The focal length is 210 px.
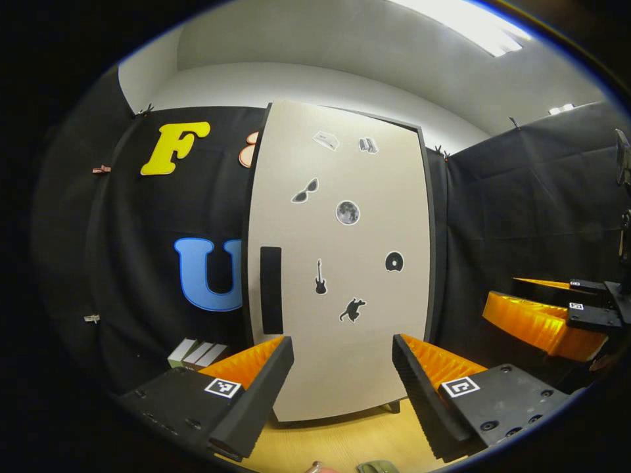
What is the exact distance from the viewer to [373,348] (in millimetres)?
359

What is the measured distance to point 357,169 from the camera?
41.0 centimetres

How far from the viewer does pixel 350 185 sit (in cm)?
40.3

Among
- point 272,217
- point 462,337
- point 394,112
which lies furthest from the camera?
point 394,112

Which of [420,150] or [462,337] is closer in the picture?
[420,150]

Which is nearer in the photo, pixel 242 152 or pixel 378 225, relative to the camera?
pixel 378 225

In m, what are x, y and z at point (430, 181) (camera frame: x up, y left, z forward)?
(0.151, -0.268, 0.429)

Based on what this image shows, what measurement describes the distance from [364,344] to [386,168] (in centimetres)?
42.4

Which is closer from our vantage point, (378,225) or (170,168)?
(378,225)

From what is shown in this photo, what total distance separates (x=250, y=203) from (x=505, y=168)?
1.34 metres

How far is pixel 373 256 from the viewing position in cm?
39.0

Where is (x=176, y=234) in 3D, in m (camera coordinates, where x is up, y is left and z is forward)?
(0.012, 0.542, 0.686)

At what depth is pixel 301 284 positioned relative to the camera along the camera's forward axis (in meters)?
0.36

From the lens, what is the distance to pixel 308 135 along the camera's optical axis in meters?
0.41

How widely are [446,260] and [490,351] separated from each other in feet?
2.36

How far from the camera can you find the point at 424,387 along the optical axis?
0.06m

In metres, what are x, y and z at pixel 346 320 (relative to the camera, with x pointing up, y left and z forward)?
(-0.180, -0.055, 0.362)

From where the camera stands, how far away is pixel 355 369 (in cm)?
34.3

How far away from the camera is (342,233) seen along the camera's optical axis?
1.274ft

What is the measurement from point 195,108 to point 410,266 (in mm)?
1211

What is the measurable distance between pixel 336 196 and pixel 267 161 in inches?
6.23

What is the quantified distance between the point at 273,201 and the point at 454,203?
51.19 inches

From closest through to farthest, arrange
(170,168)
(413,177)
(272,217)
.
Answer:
(272,217) → (413,177) → (170,168)
